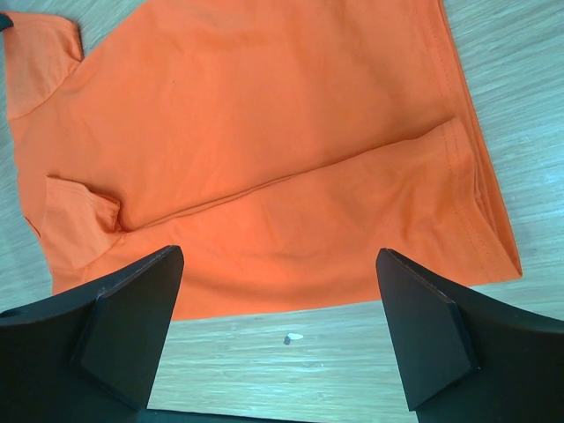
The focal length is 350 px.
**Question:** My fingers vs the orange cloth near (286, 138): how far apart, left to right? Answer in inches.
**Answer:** I'd say 0.2 inches right.

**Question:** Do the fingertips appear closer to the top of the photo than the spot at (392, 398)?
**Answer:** Yes.

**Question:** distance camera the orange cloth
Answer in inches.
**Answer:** The orange cloth sits about 11.6 inches away.

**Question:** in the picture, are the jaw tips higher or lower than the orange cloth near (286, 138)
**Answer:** In the picture, the jaw tips appear lower than the orange cloth near (286, 138).

